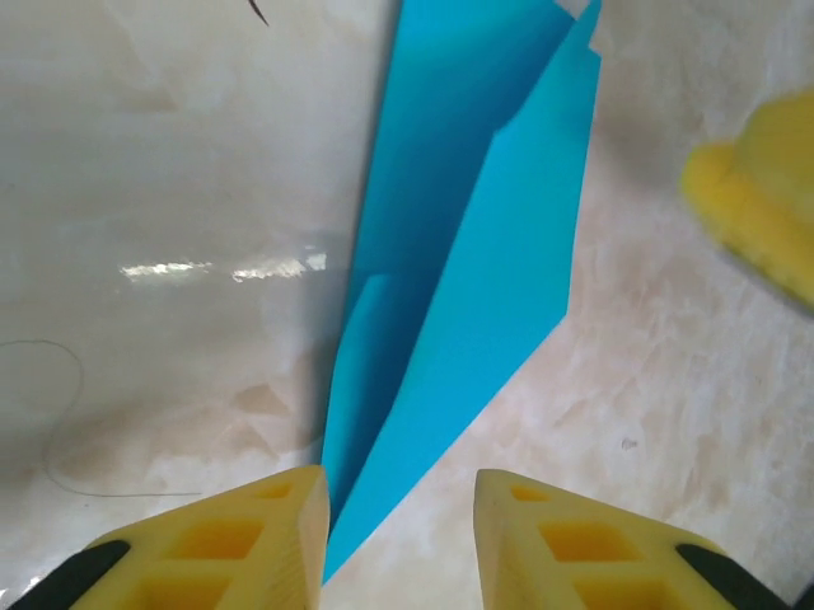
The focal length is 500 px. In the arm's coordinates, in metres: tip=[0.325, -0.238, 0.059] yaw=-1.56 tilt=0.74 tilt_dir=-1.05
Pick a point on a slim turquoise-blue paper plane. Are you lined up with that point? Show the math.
Slim turquoise-blue paper plane: at (462, 272)
Going straight down, the gripper lands at: (293, 424)
Gap right in the picture ≈ 0.055 m
Gap up in the picture ≈ 0.038 m
Picture right, in the arm's axes = (cos(yaw), sin(yaw)) = (cos(-1.56), sin(-1.56)) = (0.011, -1.000)
Picture up, in the arm's axes = (-sin(yaw), cos(yaw)) = (1.000, 0.011)
Move = gap right · picture right + gap up · picture up = 0.055 · (0.011, -1.000) + 0.038 · (1.000, 0.011) = (0.039, -0.055) m
New position = tip + move = (0.325, -0.238) + (0.039, -0.055) = (0.364, -0.293) m
Length of the move = √(0.039² + (-0.055)²) = 0.067 m
Lined up (within 0.02 m)? 0.067 ≥ 0.02, so no
